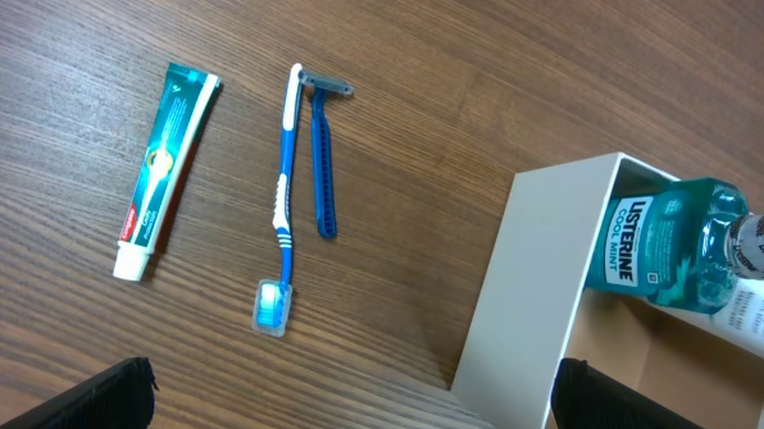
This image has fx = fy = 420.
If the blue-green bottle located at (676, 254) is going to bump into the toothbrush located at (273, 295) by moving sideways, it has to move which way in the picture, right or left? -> left
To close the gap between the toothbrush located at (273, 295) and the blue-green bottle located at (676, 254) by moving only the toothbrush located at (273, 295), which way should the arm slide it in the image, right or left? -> right
